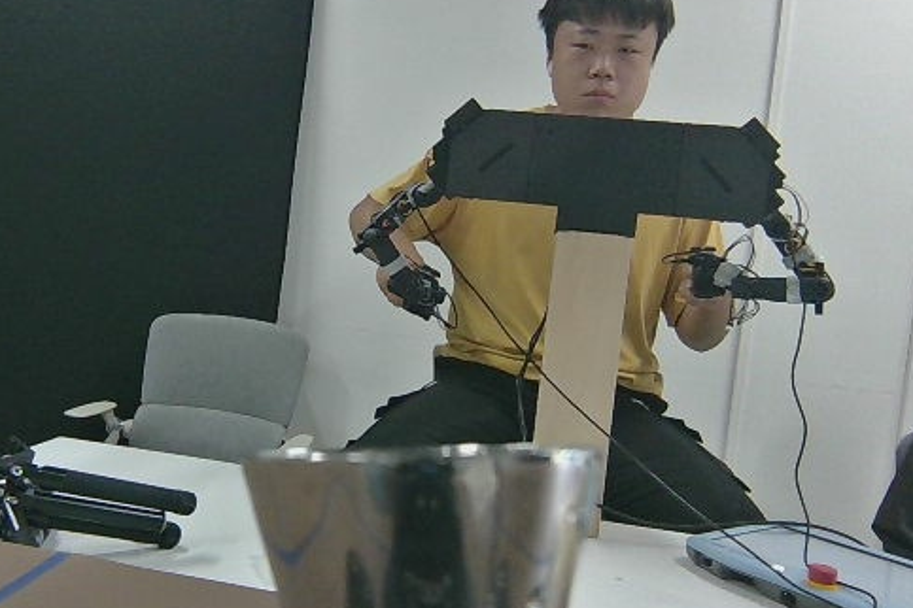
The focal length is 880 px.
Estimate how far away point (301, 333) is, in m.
2.511
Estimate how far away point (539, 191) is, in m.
1.150
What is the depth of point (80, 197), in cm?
247.0
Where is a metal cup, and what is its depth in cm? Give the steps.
Position in the image: (424, 561)
Edge pixels: (278, 592), (568, 592)
Size in pixels = 568 − 278 = 290 px
True size ≈ 7.5 cm
Distance = focal length × true size ÷ size in pixels = 880 × 7.5 ÷ 290 = 22.8 cm
